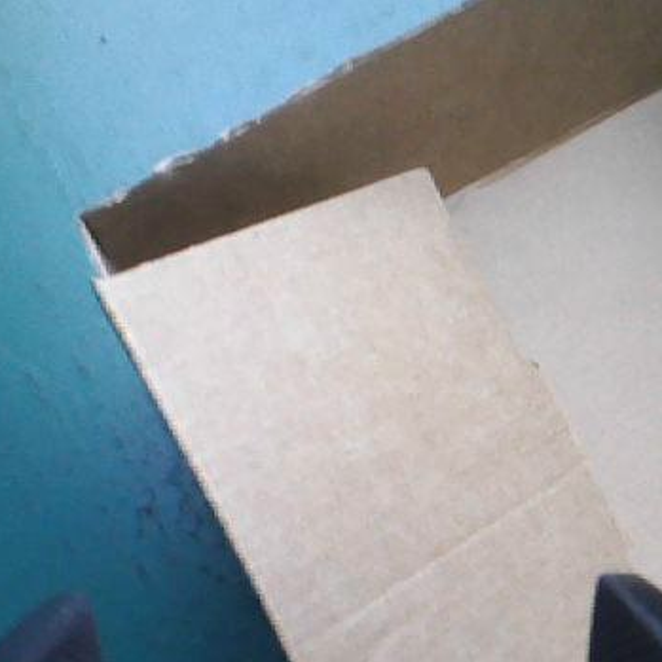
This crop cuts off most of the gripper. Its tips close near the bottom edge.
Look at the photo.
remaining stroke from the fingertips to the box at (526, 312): 20cm
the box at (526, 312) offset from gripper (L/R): right: 6cm
